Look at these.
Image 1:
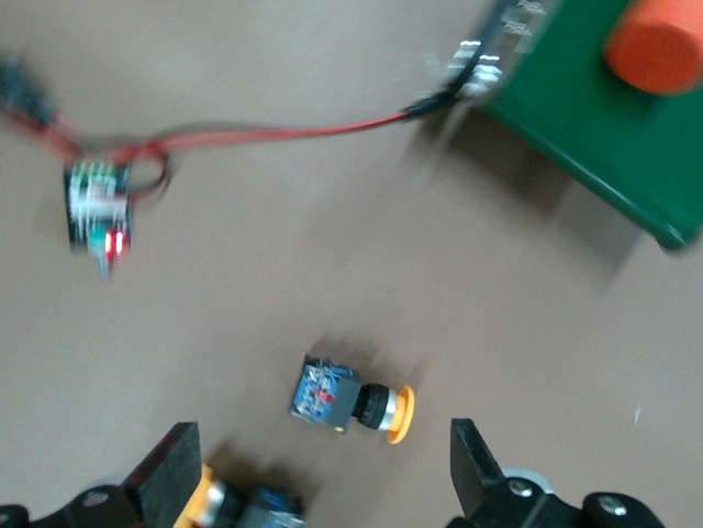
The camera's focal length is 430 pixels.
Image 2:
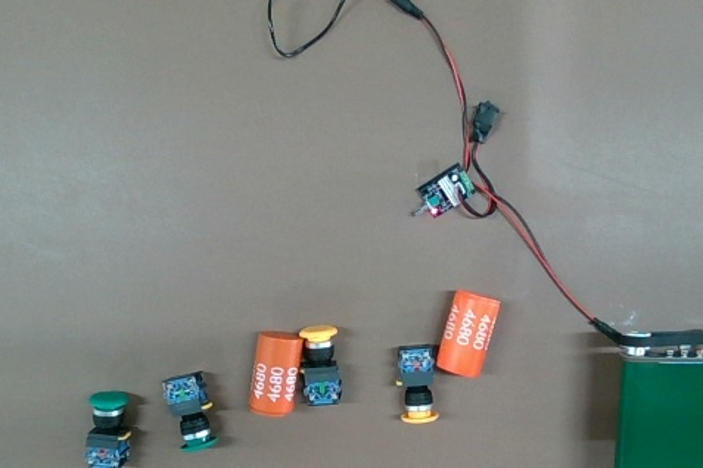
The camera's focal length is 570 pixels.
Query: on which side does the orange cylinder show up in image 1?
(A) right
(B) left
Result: A
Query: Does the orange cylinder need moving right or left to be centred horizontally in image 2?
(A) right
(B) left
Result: B
